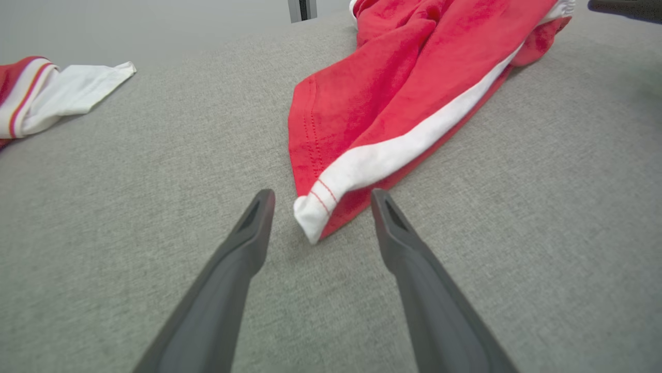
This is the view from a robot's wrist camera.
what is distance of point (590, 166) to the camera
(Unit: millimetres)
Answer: About 145 mm from the camera.
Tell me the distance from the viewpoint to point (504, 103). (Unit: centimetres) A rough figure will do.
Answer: 18 cm, roughly.
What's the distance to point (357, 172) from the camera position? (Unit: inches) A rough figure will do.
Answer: Approximately 4 in.
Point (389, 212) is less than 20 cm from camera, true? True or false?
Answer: True
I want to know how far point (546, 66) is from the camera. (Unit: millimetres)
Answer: I'd estimate 212 mm.
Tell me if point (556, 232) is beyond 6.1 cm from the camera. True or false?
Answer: True
